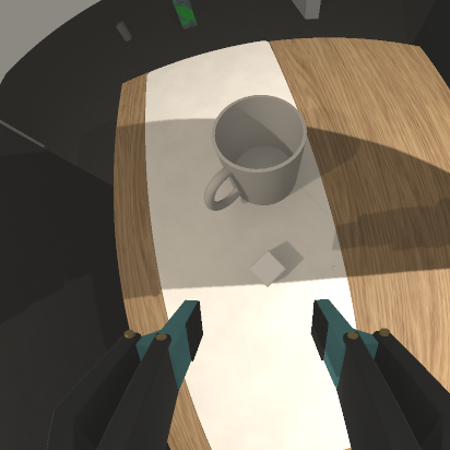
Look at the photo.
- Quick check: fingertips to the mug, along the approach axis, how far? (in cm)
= 18.1
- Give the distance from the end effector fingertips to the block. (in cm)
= 11.5
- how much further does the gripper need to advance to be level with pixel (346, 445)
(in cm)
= 5.9
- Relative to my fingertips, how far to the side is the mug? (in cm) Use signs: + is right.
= 0.1
